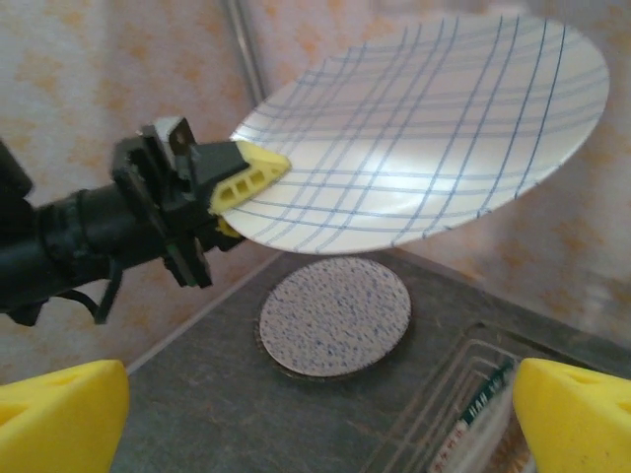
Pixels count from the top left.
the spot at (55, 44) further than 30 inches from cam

No

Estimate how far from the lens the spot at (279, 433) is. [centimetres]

52.8

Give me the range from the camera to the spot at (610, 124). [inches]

15.9

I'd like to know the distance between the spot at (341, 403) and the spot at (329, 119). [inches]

16.3

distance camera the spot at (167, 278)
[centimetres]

75.6

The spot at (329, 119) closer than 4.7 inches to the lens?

No

